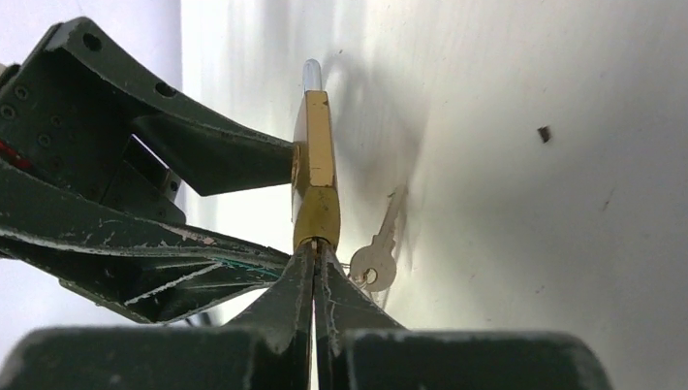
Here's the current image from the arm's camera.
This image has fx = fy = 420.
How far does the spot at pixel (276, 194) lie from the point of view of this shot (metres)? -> 0.307 m
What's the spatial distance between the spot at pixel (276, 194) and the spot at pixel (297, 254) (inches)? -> 7.2 in
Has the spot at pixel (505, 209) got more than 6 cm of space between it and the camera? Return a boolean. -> true
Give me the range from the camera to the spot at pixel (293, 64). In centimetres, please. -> 26.5 cm
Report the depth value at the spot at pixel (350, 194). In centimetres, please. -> 21.0 cm
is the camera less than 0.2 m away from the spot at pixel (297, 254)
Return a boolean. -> true
